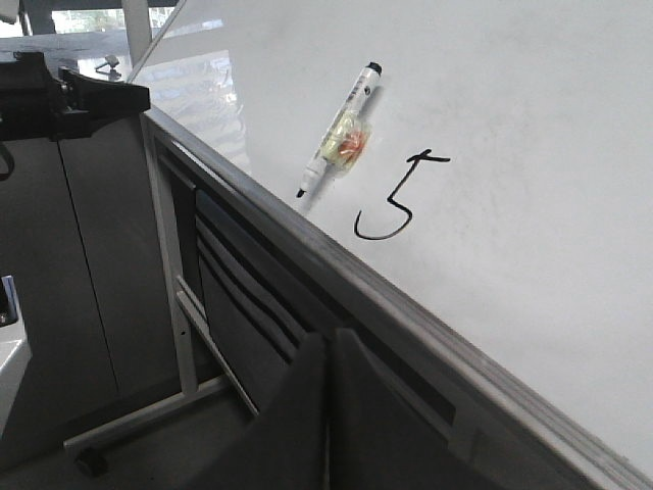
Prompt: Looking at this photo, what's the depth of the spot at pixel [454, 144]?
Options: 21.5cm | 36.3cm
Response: 36.3cm

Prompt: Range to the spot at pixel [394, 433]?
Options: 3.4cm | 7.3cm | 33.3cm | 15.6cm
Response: 7.3cm

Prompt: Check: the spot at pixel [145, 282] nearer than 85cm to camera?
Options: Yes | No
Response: No

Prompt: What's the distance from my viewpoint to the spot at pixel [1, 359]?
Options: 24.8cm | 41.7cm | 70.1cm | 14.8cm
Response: 41.7cm

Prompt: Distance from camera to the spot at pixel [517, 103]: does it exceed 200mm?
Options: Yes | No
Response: Yes

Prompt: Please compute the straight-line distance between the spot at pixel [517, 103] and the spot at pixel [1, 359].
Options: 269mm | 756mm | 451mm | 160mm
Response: 451mm

